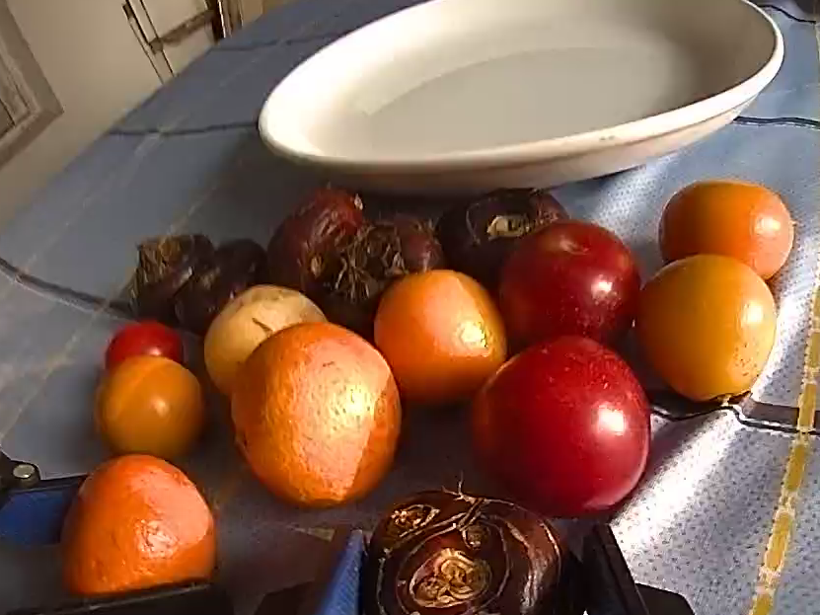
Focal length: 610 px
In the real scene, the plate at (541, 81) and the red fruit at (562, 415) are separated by 0.227 meters, point to point.
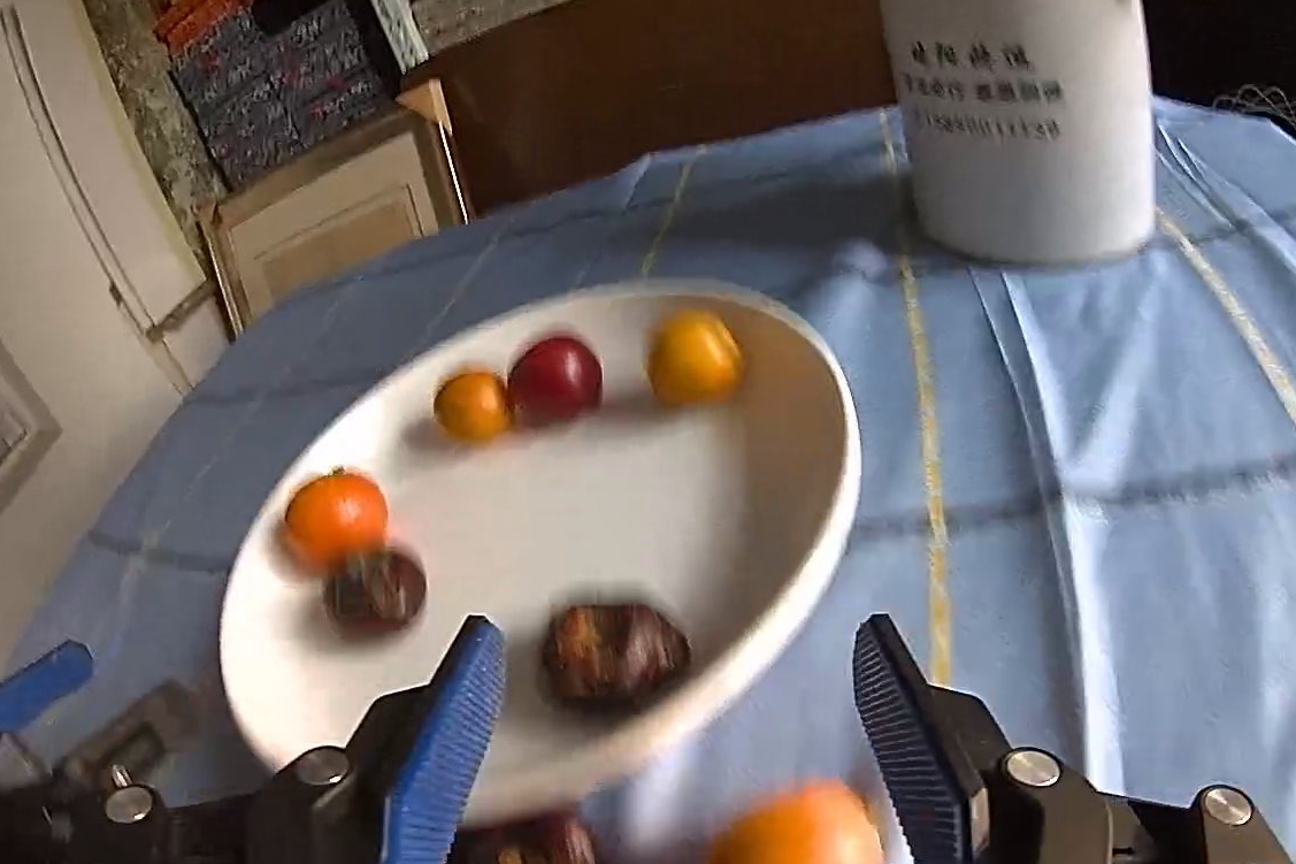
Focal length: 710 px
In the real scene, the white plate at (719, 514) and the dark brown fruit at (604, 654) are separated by 0.077 meters, point to point.
